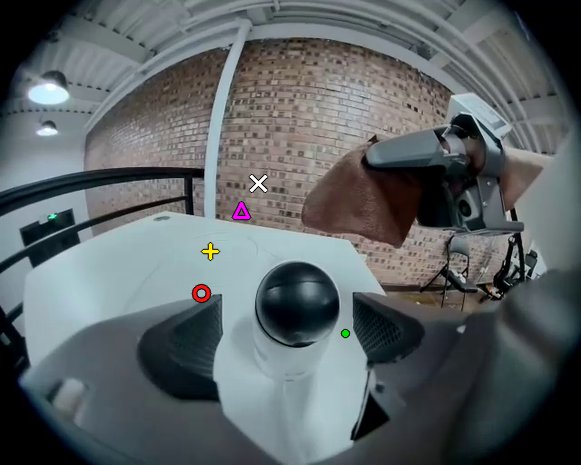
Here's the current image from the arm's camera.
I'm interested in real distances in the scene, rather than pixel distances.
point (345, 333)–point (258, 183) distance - 43.5 inches
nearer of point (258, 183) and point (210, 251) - point (210, 251)
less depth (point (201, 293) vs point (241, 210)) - point (201, 293)
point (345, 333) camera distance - 5.9 inches
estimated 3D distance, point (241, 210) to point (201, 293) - 41.5 inches
